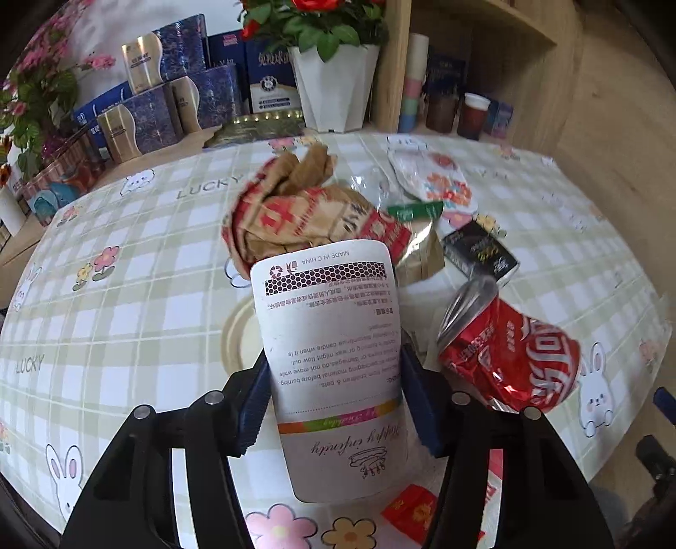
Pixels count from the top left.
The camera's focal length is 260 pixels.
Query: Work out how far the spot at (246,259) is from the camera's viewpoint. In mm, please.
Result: Roughly 162 mm from the viewpoint.
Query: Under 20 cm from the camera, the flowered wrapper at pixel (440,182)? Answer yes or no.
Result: No.
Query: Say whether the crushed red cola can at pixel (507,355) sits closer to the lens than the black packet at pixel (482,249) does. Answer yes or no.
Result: Yes.
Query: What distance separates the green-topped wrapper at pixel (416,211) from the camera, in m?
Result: The depth is 0.207 m.
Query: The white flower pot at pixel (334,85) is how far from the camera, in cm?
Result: 36.4 cm, roughly.
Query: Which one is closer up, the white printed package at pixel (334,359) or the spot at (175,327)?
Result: It looks like the white printed package at pixel (334,359) is nearer.
